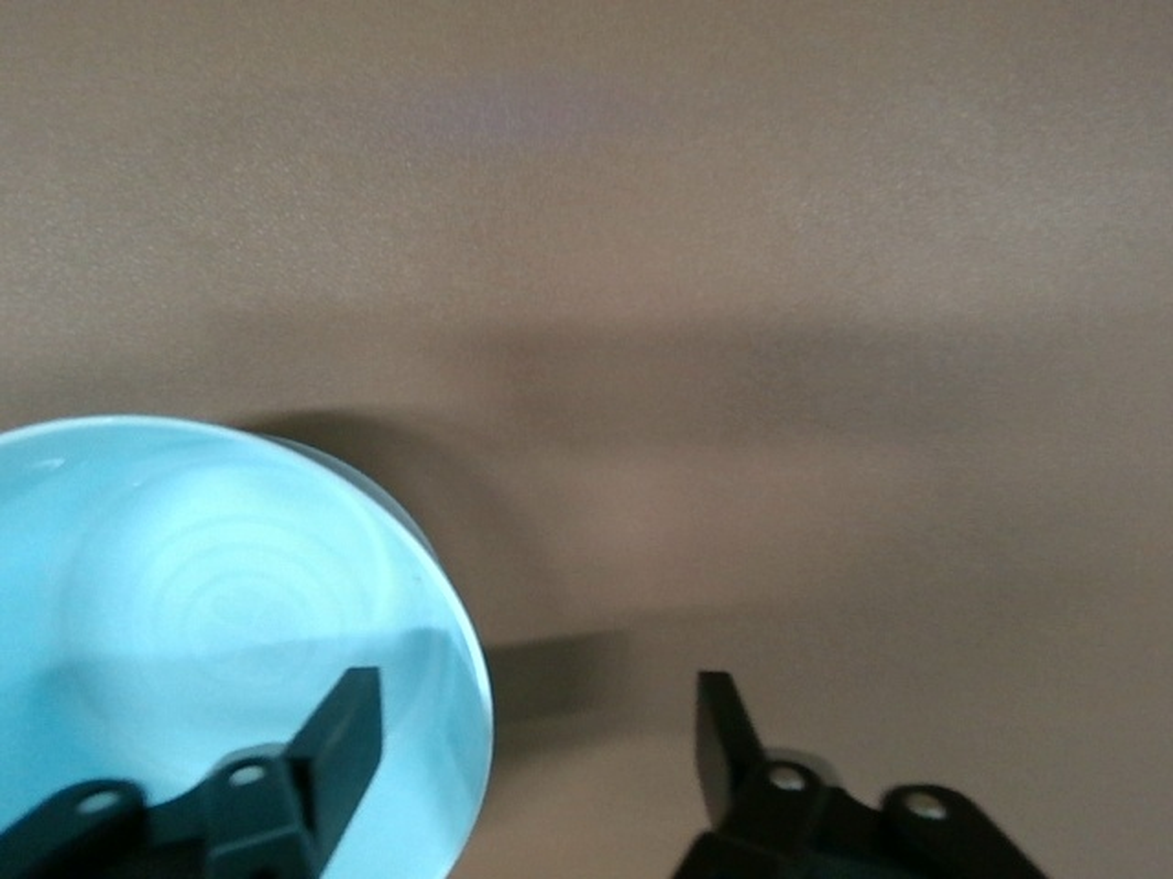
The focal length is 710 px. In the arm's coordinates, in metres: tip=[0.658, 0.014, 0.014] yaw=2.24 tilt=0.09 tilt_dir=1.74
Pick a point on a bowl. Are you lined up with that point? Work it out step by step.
Bowl: pixel (202, 625)
Spot straight below the gripper: (543, 667)
Offset right in the image ≈ -0.080 m
Offset up in the image ≈ 0.016 m
Image right, in the arm's axes = (cos(yaw), sin(yaw)) = (cos(2.24), sin(2.24)) = (-0.620, 0.784)
Image up, in the arm's axes = (-sin(yaw), cos(yaw)) = (-0.784, -0.620)
Move = offset right × image right + offset up × image up = -0.080 × (-0.620, 0.784) + 0.016 × (-0.784, -0.620) = (0.037, -0.073) m
Target = tip + move = (0.658, 0.014) + (0.037, -0.073) = (0.695, -0.059) m
Distance to move = √(0.037² + (-0.073)²) = 0.082 m
Lined up (within 0.02 m)? 0.082 ≥ 0.02, so no
